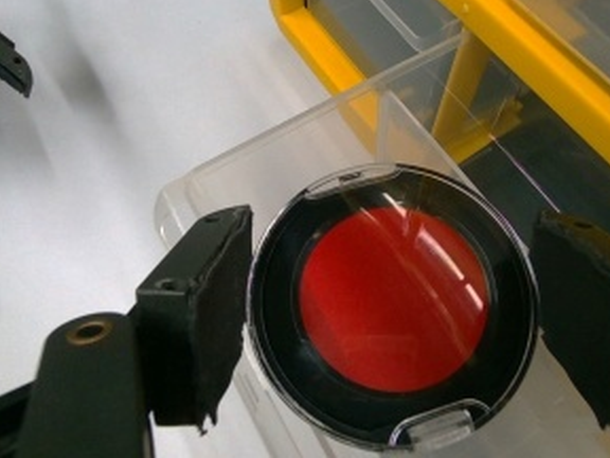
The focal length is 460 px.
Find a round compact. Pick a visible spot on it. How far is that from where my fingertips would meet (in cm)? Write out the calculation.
Where the fingertips would meet: pixel (380, 230), depth ≈ 11.2 cm
Round compact: pixel (392, 295), depth ≈ 8.6 cm
Ahead = object depth - fingertip depth = 8.6 - 11.2 = -2.6 cm
Right of the fingertips ≈ 0.0 cm
Down from the fingertips ≈ 1.1 cm
Distance = sqrt(ahead^2 + right^2 + down^2) = sqrt((-2.6)^2 + 0.0^2 + 1.1^2) = 2.8 cm
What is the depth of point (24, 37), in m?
0.283
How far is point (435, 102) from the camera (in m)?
0.182
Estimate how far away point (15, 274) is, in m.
0.218
